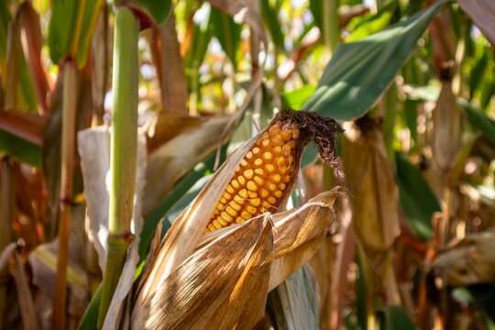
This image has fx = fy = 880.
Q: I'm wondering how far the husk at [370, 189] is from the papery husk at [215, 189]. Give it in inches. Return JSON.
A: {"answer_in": 16.4}
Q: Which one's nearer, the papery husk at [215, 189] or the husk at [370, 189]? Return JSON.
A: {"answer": "papery husk"}
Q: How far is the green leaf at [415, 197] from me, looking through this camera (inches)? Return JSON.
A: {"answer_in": 54.4}
